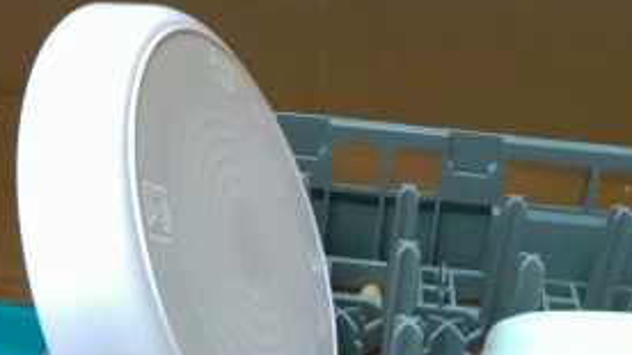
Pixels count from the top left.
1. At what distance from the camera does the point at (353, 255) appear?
44.5 cm.
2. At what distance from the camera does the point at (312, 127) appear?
41.4 cm.
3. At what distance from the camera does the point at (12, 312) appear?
39.0 cm.
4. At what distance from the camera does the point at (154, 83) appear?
21.7 cm.
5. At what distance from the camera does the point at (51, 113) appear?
18.9 cm.
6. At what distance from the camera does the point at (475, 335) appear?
38.6 cm.
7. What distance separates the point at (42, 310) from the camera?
17.5 cm.
